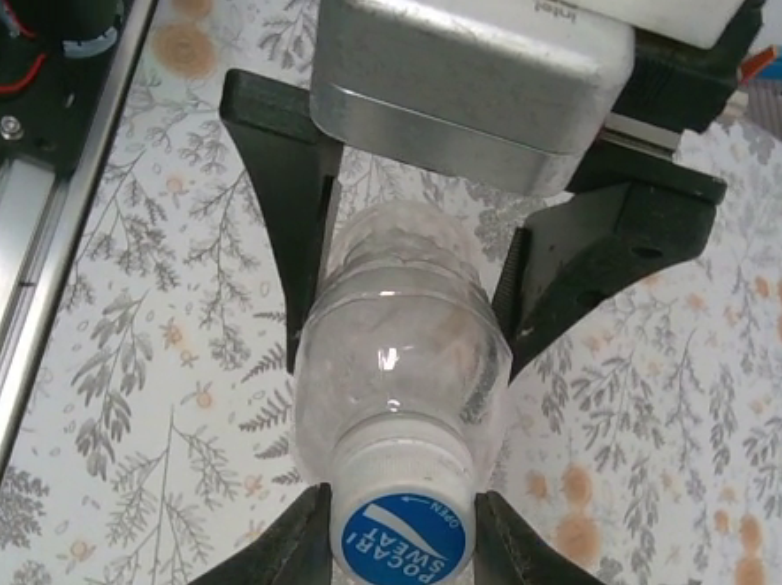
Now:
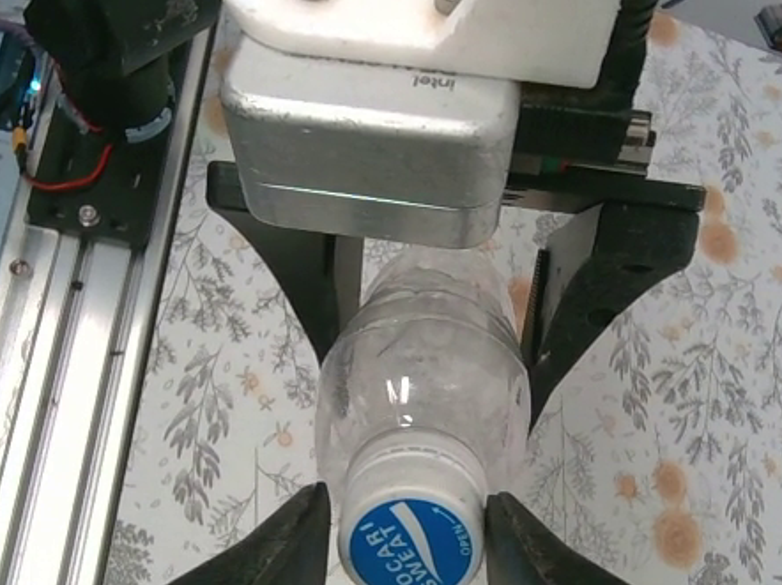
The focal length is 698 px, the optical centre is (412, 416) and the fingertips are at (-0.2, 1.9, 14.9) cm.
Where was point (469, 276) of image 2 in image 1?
[452, 247]
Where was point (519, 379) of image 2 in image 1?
[507, 363]
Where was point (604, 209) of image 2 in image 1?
[631, 188]
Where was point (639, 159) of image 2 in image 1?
[666, 144]
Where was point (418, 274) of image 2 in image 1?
[402, 238]
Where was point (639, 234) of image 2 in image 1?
[661, 218]
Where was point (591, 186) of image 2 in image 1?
[620, 163]
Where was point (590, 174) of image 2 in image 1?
[618, 151]
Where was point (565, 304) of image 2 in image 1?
[559, 282]
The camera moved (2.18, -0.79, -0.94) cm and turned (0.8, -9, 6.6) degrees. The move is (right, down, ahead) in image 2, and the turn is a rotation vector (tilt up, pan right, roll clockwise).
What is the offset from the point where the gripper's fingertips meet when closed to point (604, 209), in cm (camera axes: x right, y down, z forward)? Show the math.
Same point in image 1: (631, 188)
Lens distortion: small
Corrected for the turn = (631, 188) rotated by (-0.8, 9, -6.6) degrees = (727, 154)
Shift in x = 727 - 604 = 123 px
Pixels from centre = 727 - 412 = 315 px
Depth = (focal length * move right - pixels from centre * move ahead) / shift = (698 * 2.18 - 315 * (-0.94)) / 123 = (1521.64 - (-296.1)) / 123 = 1817.74 / 123 = 14.8 cm
Right of the camera = (x - centre x) * depth / focal length = (604 - 412) * 14.8 / 698 = 4.1 cm
Down from the camera = (y - centre y) * depth / focal length = (209 - 416) * 14.8 / 698 = -4.4 cm
Offset = (right, down, depth) - fingertips = (4.1, -4.4, 14.8) - (-0.2, 1.9, 14.9) = (4.3, -6.3, -0.1) cm
Between the fingers? no
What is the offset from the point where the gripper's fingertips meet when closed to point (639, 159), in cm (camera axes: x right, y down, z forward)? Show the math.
Same point in image 1: (666, 144)
Lens distortion: small
Corrected for the turn = (666, 144) rotated by (-0.8, 9, -6.6) degrees = (761, 101)
Shift in x = 761 - 639 = 122 px
Pixels from centre = 761 - 412 = 349 px
Depth = (focal length * move right - pixels from centre * move ahead) / shift = (698 * 2.18 - 349 * (-0.94)) / 122 = (1521.64 - (-328.06)) / 122 = 1849.7 / 122 = 15.2 cm
Right of the camera = (x - centre x) * depth / focal length = (639 - 412) * 15.2 / 698 = 4.9 cm
Down from the camera = (y - centre y) * depth / focal length = (159 - 416) * 15.2 / 698 = -5.6 cm
Offset = (right, down, depth) - fingertips = (4.9, -5.6, 15.2) - (-0.2, 1.9, 14.9) = (5.1, -7.5, 0.3) cm
Between the fingers? no
